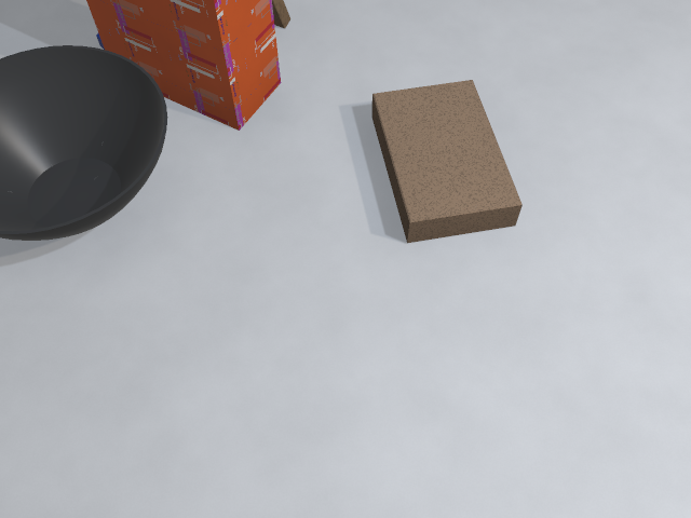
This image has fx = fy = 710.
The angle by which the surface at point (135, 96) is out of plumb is 32 deg.
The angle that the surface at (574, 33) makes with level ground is 0 deg.
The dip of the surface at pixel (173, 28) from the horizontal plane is 90 deg.
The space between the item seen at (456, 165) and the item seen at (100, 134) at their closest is 13.7 centimeters.
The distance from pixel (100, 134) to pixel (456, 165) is 23.3 centimeters.
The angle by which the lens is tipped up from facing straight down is 32 deg.
